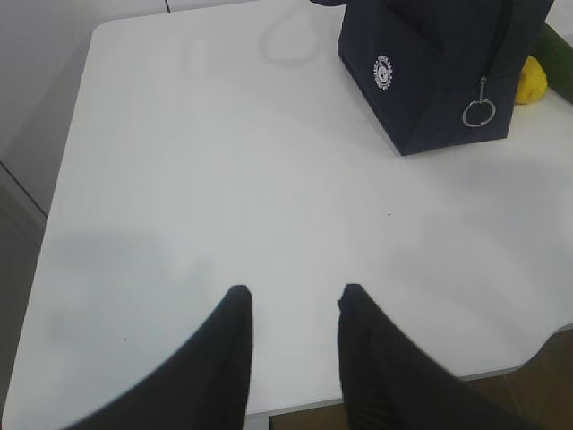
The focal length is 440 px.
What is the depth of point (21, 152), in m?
0.700
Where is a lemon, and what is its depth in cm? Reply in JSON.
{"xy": [532, 89], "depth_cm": 43.0}
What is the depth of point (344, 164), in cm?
41.1
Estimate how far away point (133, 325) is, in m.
0.325
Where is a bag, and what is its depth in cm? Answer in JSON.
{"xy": [434, 64], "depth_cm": 35.1}
